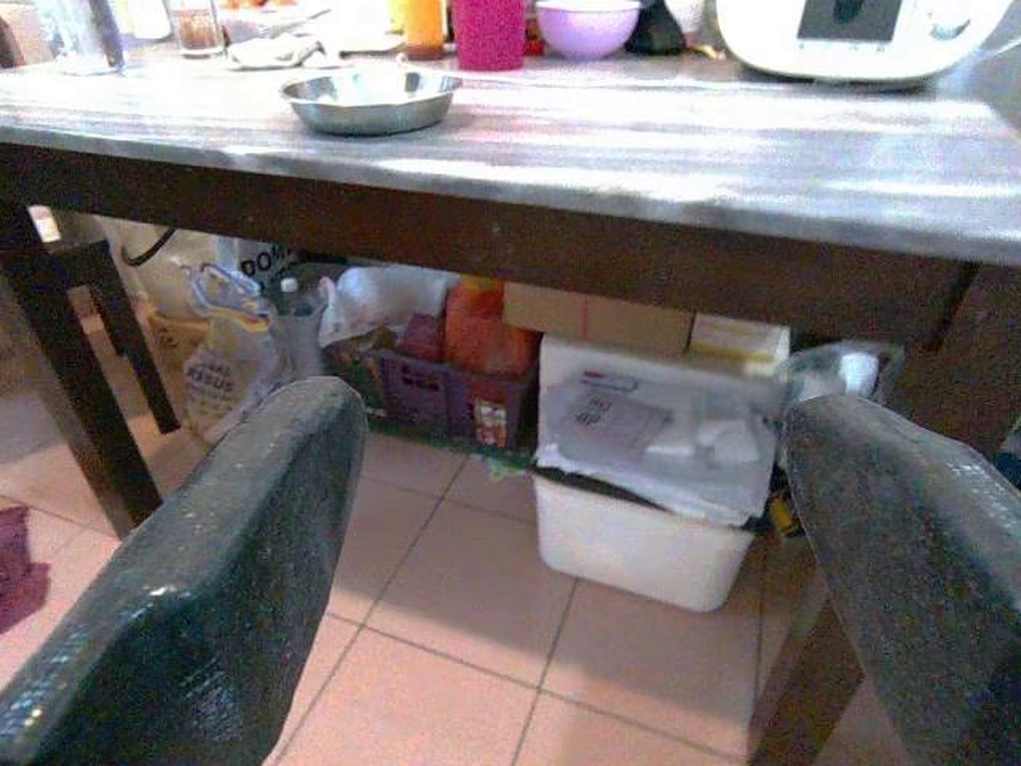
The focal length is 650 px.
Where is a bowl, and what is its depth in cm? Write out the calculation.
Location: (586, 31)
Edges: (541, 30), (632, 30)
Apparent size = 632 − 541 = 91 px
Real size ≈ 11.4 cm
Depth = focal length × real size ÷ apparent size = 650 × 11.4 ÷ 91 = 81.4 cm
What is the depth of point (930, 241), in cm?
36.2
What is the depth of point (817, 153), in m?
0.466
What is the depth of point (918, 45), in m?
0.624
